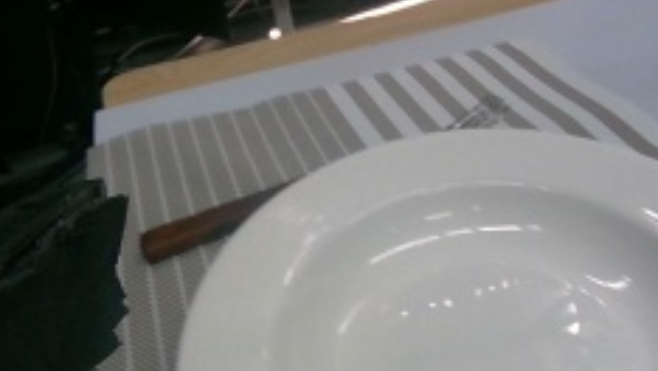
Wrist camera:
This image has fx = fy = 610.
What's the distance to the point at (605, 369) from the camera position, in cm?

The depth is 20.6 centimeters.

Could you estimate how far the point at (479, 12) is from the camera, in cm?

50.4 centimeters, roughly.

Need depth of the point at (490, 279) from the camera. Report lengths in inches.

9.6 inches from the camera.

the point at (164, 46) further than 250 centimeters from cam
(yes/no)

No.

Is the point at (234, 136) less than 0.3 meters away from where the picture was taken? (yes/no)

No.

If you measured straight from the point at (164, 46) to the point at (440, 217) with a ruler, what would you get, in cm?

~174.8 centimeters

